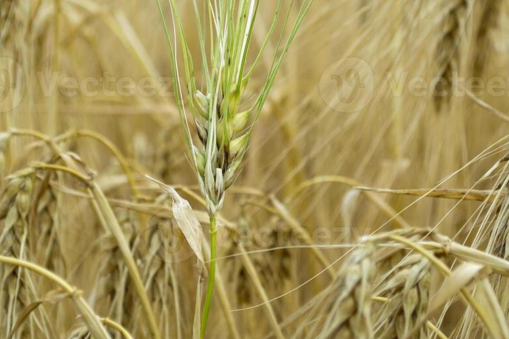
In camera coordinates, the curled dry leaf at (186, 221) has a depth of 29 cm.
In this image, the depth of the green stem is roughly 29 cm.
